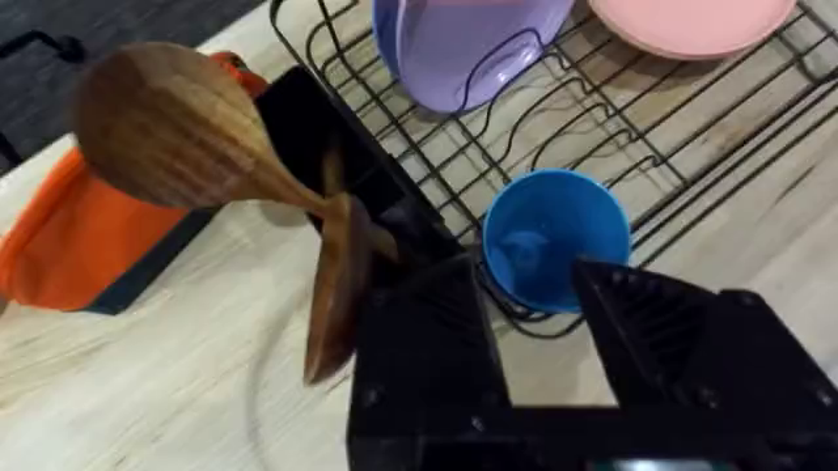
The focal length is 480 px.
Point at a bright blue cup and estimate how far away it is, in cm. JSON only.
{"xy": [557, 236], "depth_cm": 32.6}
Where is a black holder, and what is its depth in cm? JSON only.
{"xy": [342, 145], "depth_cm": 31.1}
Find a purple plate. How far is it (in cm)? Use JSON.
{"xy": [465, 46], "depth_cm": 36.8}
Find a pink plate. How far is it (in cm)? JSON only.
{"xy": [694, 25], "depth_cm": 39.9}
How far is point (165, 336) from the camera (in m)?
0.38
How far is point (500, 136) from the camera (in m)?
0.41
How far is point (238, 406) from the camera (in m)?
0.37
